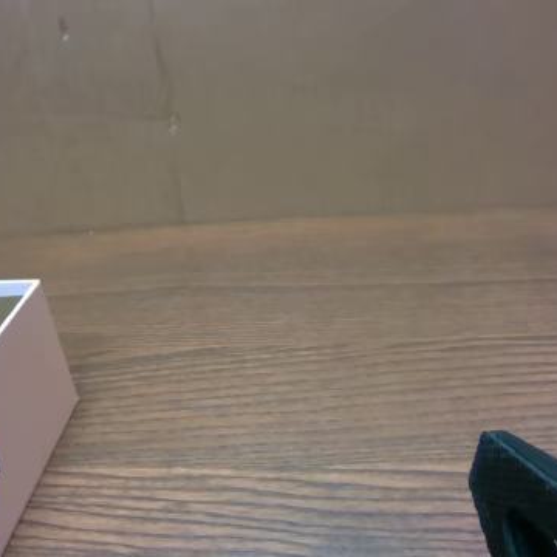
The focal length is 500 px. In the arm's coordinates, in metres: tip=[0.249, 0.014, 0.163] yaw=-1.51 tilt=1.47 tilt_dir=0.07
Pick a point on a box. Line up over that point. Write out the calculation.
Box: pixel (11, 399)
Spot straight below the gripper: below the picture
Offset right in the picture ≈ -0.132 m
Offset up in the picture ≈ 0.144 m
Picture right, in the arm's axes = (cos(yaw), sin(yaw)) = (cos(-1.51), sin(-1.51)) = (0.061, -0.998)
Picture up, in the arm's axes = (-sin(yaw), cos(yaw)) = (0.998, 0.061)
Move = offset right * picture right + offset up * picture up = -0.132 * (0.061, -0.998) + 0.144 * (0.998, 0.061) = (0.136, 0.141) m
New position = tip + move = (0.249, 0.014) + (0.136, 0.141) = (0.385, 0.155) m
Length of the move = sqrt(0.136^2 + 0.141^2) = 0.196 m
Lined up before moving (within 0.02 m)? 0.196 >= 0.02, so no
